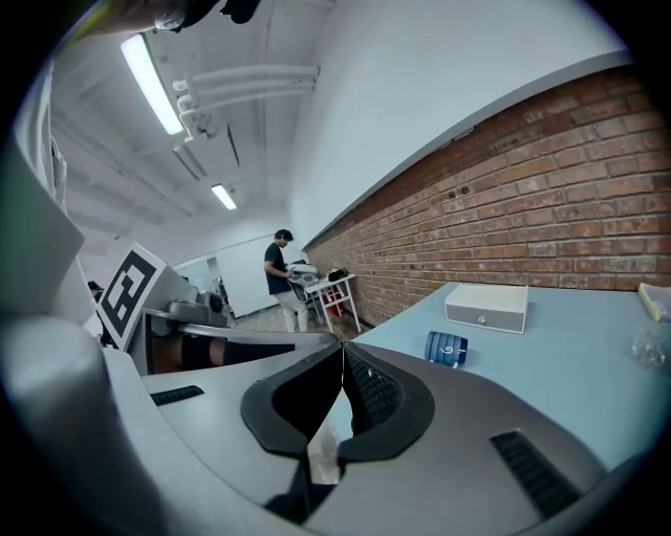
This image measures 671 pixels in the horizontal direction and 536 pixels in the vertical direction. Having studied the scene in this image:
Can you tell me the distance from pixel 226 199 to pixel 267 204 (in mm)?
1445

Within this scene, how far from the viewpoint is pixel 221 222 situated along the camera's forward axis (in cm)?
370.4

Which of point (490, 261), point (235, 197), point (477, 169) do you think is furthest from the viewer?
point (235, 197)

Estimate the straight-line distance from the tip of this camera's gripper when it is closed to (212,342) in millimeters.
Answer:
79

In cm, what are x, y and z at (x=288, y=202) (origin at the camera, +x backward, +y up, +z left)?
(-377.4, 159.9, 136.4)

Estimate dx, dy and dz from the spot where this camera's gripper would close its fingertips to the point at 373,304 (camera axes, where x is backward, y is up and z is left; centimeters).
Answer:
(-152.5, -36.3, -34.1)

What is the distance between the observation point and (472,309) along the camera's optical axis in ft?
1.227

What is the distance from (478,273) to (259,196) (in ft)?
15.116

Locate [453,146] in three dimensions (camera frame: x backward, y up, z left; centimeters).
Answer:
(-51.1, 52.4, -48.9)

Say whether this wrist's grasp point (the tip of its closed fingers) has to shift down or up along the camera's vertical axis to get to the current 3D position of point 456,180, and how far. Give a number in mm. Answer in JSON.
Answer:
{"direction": "up", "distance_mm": 433}

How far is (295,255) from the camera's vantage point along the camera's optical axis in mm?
4131

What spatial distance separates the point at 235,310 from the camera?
383.8 cm

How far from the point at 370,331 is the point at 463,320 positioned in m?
0.326

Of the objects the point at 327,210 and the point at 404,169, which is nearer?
the point at 404,169

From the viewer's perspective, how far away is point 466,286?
484 mm

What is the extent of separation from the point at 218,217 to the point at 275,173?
221.7cm

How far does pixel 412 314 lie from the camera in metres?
0.589

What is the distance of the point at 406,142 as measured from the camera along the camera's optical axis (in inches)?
23.50

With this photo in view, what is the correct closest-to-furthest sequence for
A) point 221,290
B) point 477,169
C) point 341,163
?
point 477,169 < point 341,163 < point 221,290

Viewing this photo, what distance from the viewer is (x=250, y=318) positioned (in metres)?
3.652

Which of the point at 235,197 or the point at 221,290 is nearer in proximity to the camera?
the point at 235,197

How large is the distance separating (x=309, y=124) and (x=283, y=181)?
227.1 cm

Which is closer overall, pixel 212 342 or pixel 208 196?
pixel 212 342

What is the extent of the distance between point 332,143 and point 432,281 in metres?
1.330

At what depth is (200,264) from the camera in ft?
11.701

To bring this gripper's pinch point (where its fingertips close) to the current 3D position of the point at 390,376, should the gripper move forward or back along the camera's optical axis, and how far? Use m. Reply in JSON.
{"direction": "back", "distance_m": 0.042}

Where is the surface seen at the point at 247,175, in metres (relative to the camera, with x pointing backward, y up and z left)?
(-2.702, 1.837, 1.927)
